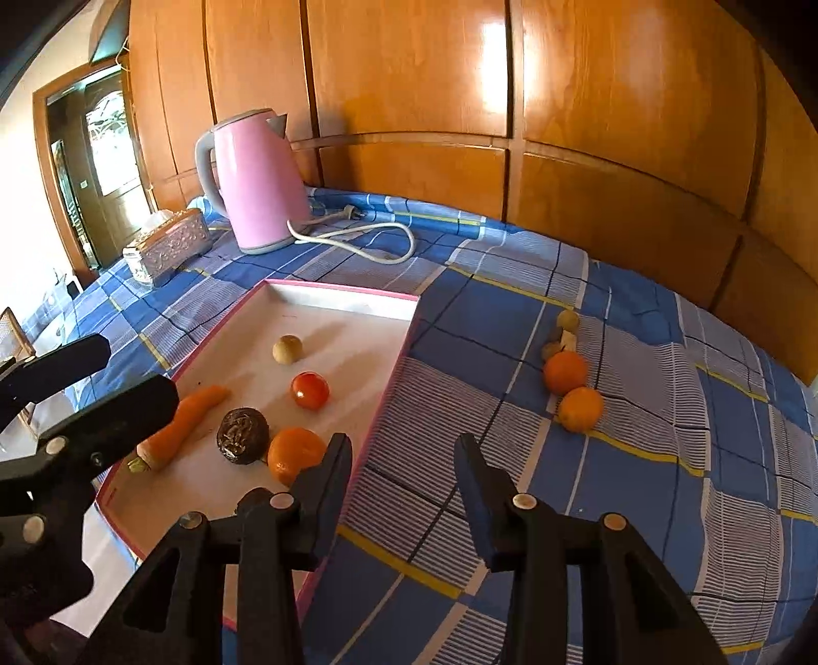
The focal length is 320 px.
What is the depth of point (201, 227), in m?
0.50
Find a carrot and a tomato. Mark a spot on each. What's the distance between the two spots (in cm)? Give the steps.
Carrot: at (182, 425), depth ~ 20.6 cm
Tomato: at (310, 391), depth ~ 22.8 cm
Offset in the image plane ~ 11.4 cm
Depth offset = 22.8 - 20.6 = 2.2 cm
Total distance = sqrt(offset in the image plane**2 + depth offset**2) = sqrt(11.4**2 + 2.2**2) = 11.6 cm
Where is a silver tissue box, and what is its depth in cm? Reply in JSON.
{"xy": [165, 246], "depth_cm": 43.8}
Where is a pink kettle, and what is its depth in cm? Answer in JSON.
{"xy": [255, 183], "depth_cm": 39.4}
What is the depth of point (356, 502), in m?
0.19
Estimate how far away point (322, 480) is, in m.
0.09
